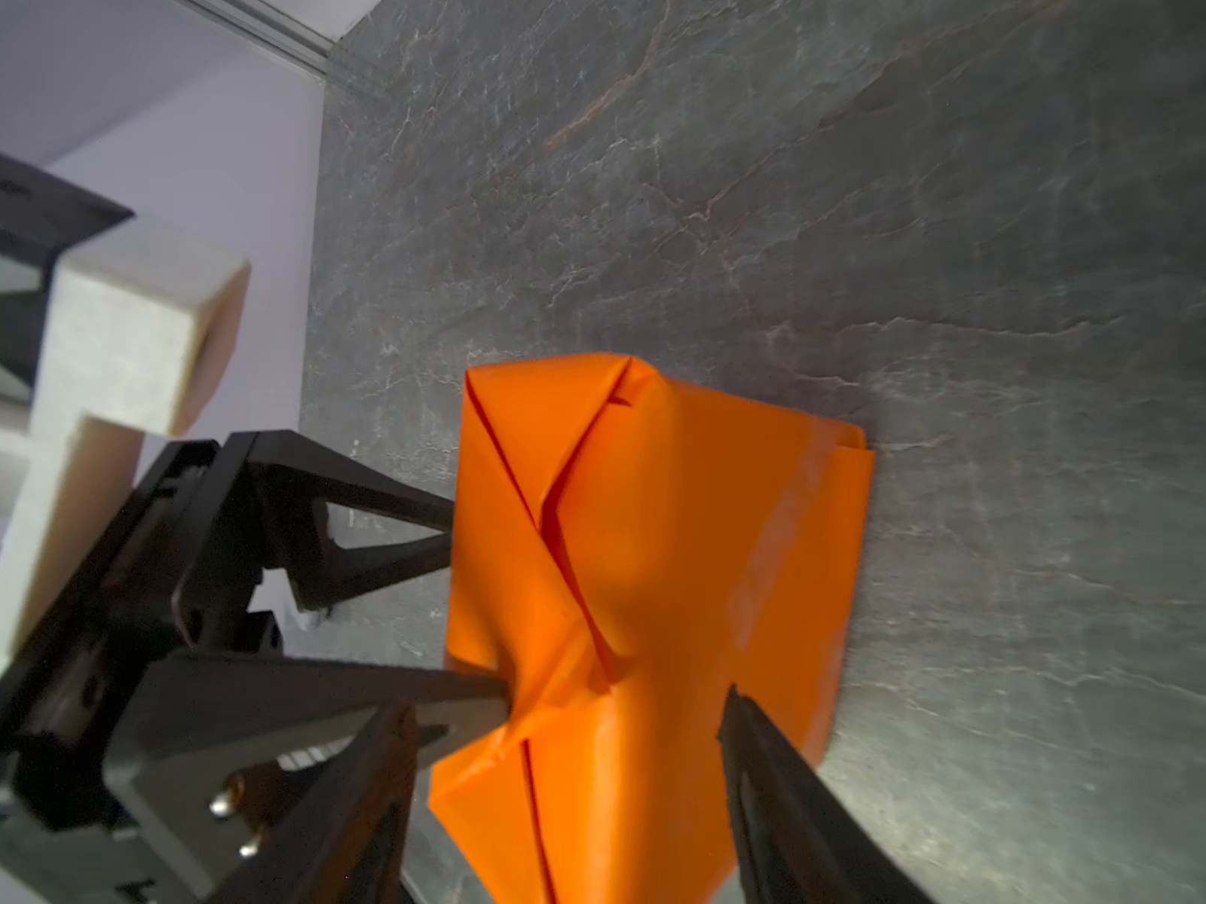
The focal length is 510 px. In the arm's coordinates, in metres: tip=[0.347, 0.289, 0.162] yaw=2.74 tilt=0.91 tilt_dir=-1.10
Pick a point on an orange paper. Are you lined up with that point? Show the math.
Orange paper: at (662, 506)
Where the gripper would land if lowered vertically: (644, 681)
Error right in the picture ≈ 0.004 m
Error up in the picture ≈ 0.036 m
Picture right, in the arm's axes = (cos(yaw), sin(yaw)) = (cos(2.74), sin(2.74)) = (-0.920, 0.391)
Picture up, in the arm's axes = (-sin(yaw), cos(yaw)) = (-0.391, -0.920)
Move = error right × picture right + error up × picture up = 0.004 × (-0.920, 0.391) + 0.036 × (-0.391, -0.920) = (-0.018, -0.032) m
New position = tip + move = (0.347, 0.289) + (-0.018, -0.032) = (0.329, 0.257) m
Distance to move = √((-0.018)² + (-0.032)²) = 0.037 m
Lined up (within 0.02 m)? 0.037 ≥ 0.02, so no
